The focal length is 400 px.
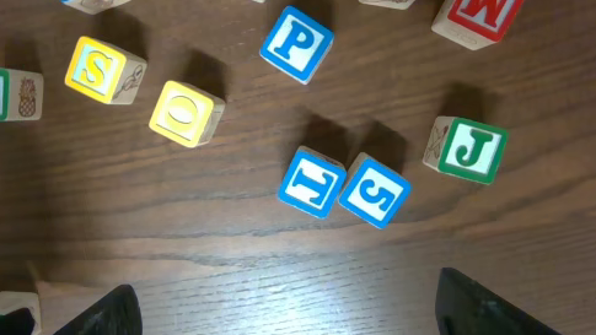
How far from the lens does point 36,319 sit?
27.1cm

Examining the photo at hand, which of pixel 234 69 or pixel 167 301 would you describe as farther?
pixel 167 301

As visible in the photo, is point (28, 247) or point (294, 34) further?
point (28, 247)

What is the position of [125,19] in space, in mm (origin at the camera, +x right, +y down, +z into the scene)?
(-107, -93, 241)

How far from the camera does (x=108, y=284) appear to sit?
0.268 m

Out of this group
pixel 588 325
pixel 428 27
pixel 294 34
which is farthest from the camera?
pixel 588 325

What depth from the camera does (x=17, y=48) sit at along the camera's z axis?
9.74 inches

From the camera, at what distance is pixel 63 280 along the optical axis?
0.270 metres

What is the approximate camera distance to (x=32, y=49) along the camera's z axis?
247 millimetres

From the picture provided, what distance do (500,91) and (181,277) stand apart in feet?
0.758

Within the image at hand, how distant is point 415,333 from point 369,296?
39 millimetres

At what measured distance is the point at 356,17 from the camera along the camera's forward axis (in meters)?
0.235

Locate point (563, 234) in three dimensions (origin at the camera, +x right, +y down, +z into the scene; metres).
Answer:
(0.159, 0.041, 0.247)

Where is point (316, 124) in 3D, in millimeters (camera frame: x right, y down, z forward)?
(11, -26, 245)

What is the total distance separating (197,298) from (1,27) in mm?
220

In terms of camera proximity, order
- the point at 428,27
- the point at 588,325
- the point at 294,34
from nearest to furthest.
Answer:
1. the point at 294,34
2. the point at 428,27
3. the point at 588,325

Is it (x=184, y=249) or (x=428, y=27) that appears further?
(x=184, y=249)

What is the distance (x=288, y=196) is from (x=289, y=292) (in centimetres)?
7.7

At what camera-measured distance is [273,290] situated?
0.262 m

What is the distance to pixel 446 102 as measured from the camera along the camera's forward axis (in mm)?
239

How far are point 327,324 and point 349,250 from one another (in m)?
0.053

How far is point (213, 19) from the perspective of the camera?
0.784 feet

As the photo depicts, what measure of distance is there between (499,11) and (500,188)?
10.2cm
